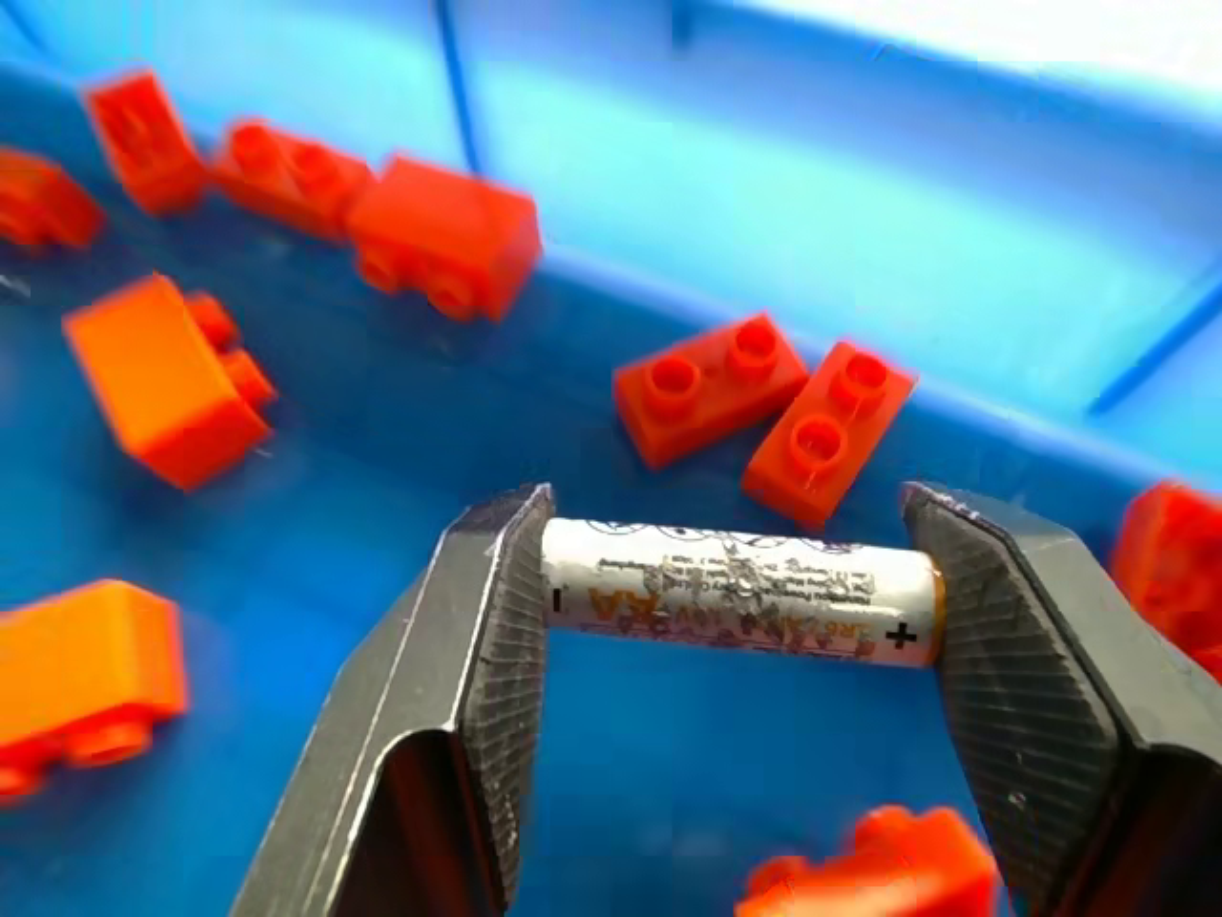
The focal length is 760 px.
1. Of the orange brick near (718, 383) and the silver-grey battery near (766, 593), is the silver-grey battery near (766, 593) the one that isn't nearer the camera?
no
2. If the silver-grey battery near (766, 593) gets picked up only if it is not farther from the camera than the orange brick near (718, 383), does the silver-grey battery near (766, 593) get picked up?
yes
